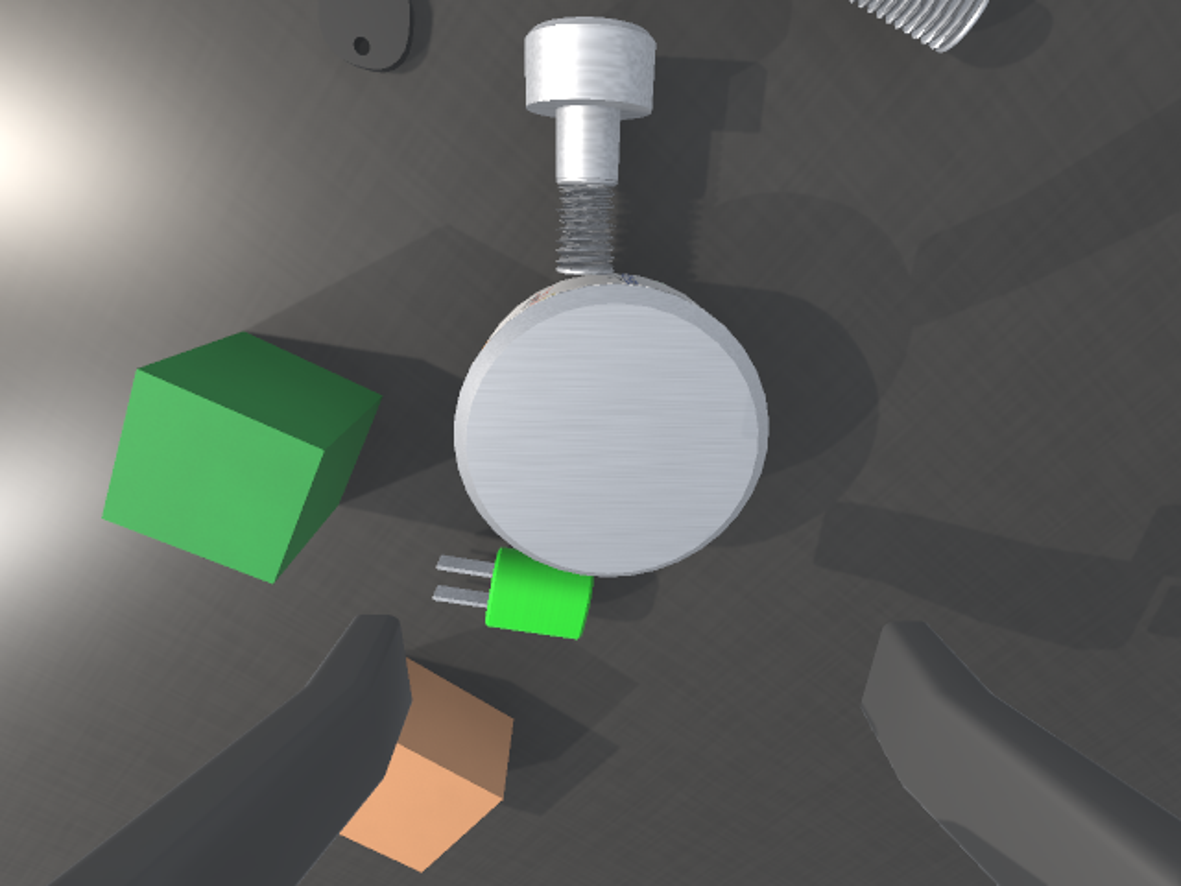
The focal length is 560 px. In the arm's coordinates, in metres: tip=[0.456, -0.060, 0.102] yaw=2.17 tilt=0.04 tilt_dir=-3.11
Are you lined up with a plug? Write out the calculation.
Plug: pixel (523, 593)
Where the gripper would land: (620, 519)
Gap right in the picture ~ -0.030 m
Gap up in the picture ~ -0.037 m
Picture right, in the arm's axes = (cos(yaw), sin(yaw)) = (cos(2.17), sin(2.17)) = (-0.564, 0.826)
Picture up, in the arm's axes = (-sin(yaw), cos(yaw)) = (-0.826, -0.564)
Move = gap right * picture right + gap up * picture up = -0.030 * (-0.564, 0.826) + (-0.037) * (-0.826, -0.564) = (0.047, -0.004) m
Goal = tip + move = (0.456, -0.060) + (0.047, -0.004) = (0.503, -0.064) m
Distance to move = sqrt(0.047**2 + (-0.004)**2) = 0.047 m
Lined up (within 0.02 m)? 0.047 >= 0.02, so no
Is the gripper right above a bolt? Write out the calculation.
Bolt: pixel (589, 106)
Where the gripper would land: (620, 519)
Gap right in the picture ~ -0.010 m
Gap up in the picture ~ 0.101 m
Picture right, in the arm's axes = (cos(yaw), sin(yaw)) = (cos(2.17), sin(2.17)) = (-0.564, 0.826)
Picture up, in the arm's axes = (-sin(yaw), cos(yaw)) = (-0.826, -0.564)
Move = gap right * picture right + gap up * picture up = -0.010 * (-0.564, 0.826) + 0.101 * (-0.826, -0.564) = (-0.078, -0.065) m
Goal = tip + move = (0.456, -0.060) + (-0.078, -0.065) = (0.378, -0.125) m
Distance to move = sqrt((-0.078)**2 + (-0.065)**2) = 0.102 m
Lined up (within 0.02 m)? 0.102 >= 0.02, so no
